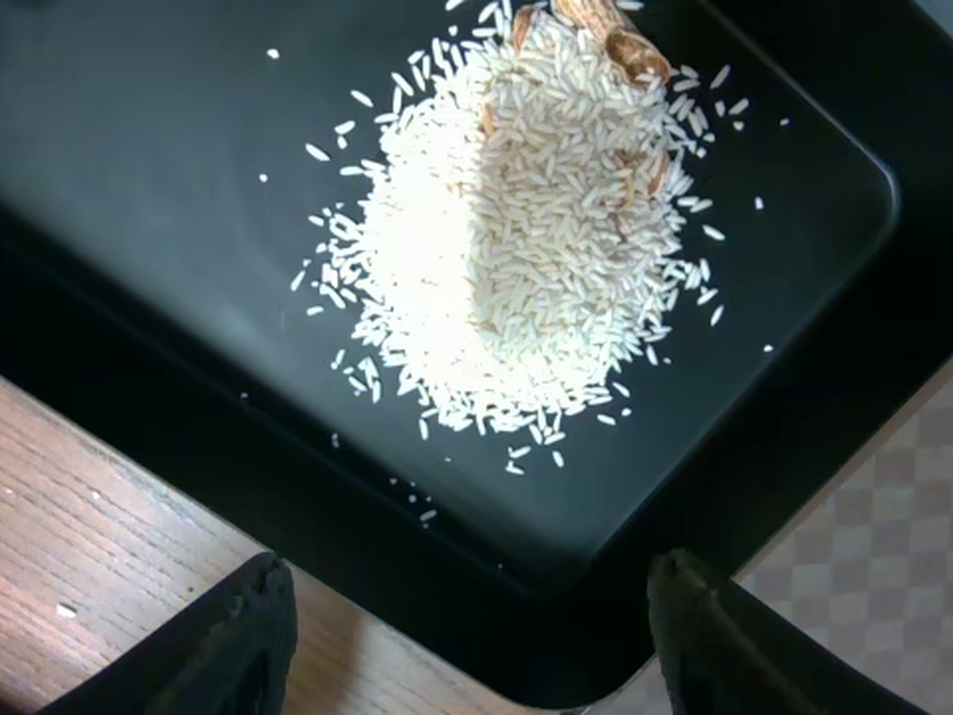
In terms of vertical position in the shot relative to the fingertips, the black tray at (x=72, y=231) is further up.
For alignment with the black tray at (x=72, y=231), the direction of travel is left.
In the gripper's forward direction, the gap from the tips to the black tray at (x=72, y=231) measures 0.11 m.
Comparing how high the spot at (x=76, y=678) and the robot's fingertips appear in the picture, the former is lower.
